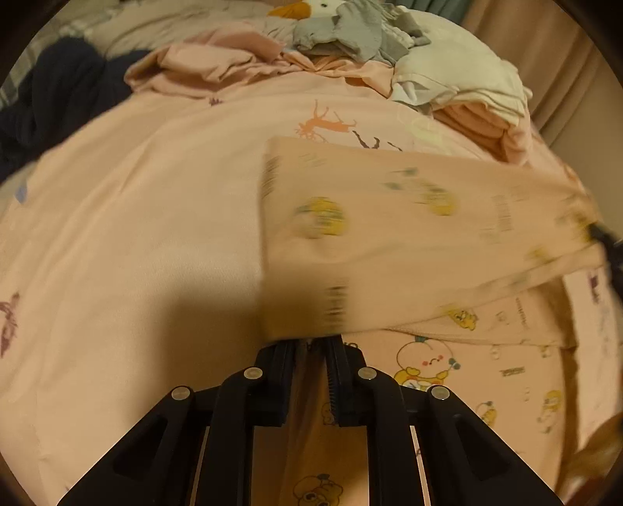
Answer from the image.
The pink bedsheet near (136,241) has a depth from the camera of 12.0 cm.
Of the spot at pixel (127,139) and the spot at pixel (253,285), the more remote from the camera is the spot at pixel (127,139).
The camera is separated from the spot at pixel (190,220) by 13.5 cm.
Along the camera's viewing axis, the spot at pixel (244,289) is 12.3 cm out.
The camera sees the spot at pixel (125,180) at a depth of 13.5 cm.
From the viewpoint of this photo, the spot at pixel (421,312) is 12.4 cm away.
